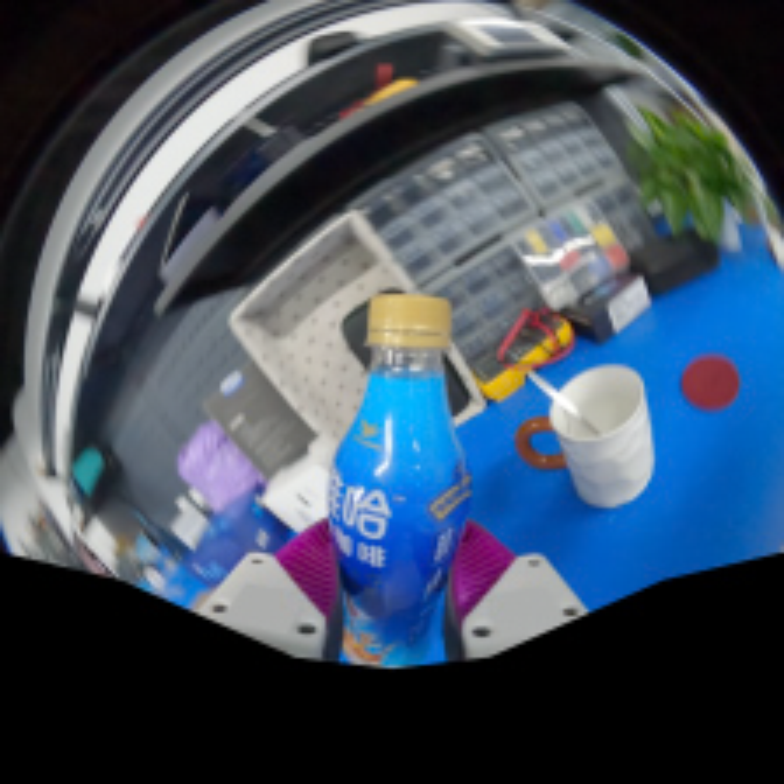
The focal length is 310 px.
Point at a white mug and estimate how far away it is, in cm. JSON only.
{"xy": [607, 470], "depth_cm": 16.9}
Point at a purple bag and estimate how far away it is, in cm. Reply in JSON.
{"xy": [211, 460], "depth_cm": 53.4}
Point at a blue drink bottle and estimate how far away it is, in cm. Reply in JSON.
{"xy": [400, 484], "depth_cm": 8.7}
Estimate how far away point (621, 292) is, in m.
0.345
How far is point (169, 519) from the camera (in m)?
1.039
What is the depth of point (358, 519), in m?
0.091
